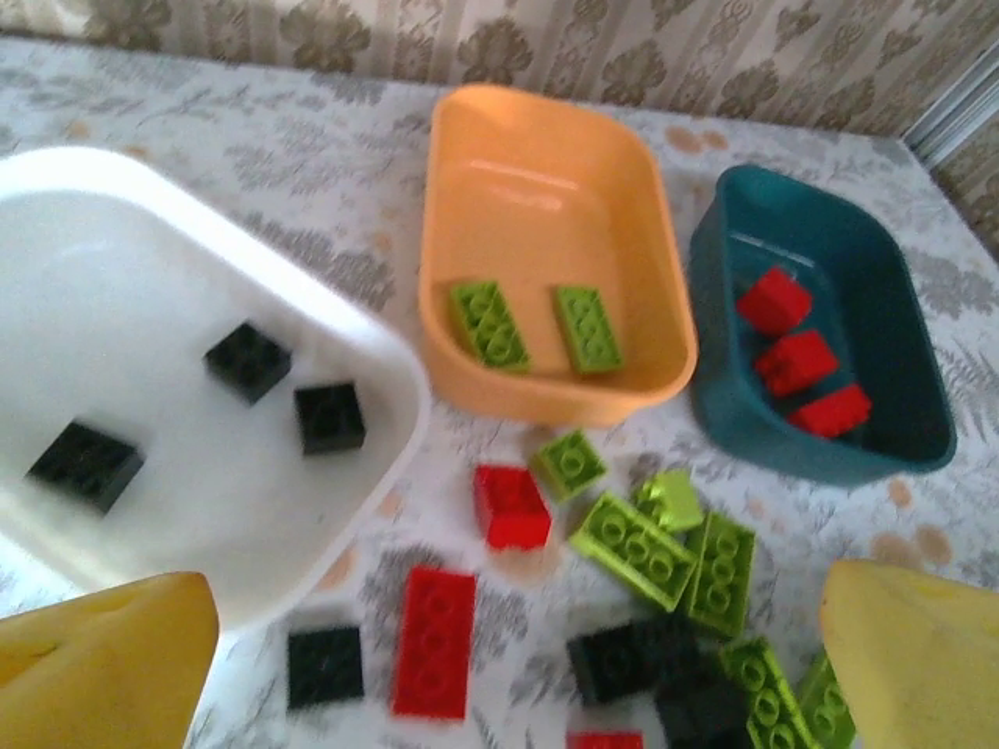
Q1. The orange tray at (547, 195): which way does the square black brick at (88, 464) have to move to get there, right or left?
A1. right

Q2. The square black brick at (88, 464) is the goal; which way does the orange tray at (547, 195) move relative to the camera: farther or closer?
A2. closer

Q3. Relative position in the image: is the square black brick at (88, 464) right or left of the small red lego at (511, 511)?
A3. left

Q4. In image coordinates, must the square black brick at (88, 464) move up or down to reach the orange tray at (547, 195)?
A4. up

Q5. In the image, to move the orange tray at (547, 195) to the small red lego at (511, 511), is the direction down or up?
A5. down

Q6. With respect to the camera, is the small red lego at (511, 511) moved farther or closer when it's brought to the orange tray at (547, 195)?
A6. farther

